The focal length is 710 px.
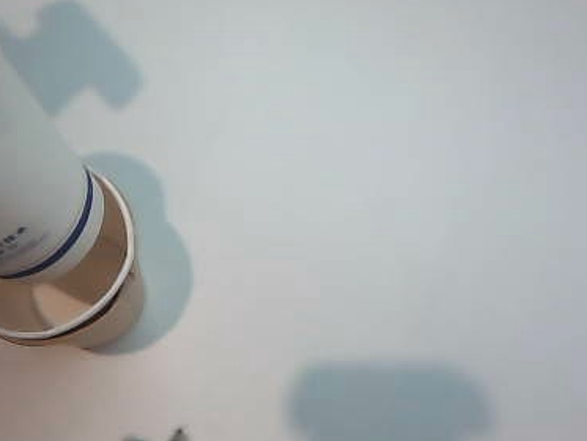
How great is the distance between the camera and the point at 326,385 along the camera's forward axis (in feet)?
1.211

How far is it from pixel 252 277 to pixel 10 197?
0.602 feet

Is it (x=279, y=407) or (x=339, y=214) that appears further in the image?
(x=339, y=214)

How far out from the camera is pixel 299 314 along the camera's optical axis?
1.243ft

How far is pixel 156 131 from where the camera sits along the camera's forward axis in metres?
0.405

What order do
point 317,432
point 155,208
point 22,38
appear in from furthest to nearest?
point 22,38
point 155,208
point 317,432

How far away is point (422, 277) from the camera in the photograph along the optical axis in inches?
15.27

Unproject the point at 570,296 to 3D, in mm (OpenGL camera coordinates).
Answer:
(142, -39, -389)

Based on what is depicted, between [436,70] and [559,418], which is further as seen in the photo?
[436,70]

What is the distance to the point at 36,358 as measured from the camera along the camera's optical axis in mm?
365

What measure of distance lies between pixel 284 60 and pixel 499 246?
0.160 metres

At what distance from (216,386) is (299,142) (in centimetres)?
14.1

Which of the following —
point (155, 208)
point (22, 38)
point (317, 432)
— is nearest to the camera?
point (317, 432)

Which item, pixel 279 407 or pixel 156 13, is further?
pixel 156 13

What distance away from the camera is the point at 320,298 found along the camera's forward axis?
38.2cm

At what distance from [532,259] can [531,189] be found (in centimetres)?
3.9

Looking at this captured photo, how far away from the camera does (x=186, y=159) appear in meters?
0.401

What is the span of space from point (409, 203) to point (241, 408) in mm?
141

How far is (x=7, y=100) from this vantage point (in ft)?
0.673

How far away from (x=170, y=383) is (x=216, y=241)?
7.7 centimetres

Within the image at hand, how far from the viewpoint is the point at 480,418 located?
14.52 inches

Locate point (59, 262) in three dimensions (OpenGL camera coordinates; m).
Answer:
(-0.086, -0.016, -0.259)

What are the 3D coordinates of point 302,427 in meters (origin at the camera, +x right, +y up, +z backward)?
(0.004, -0.101, -0.363)
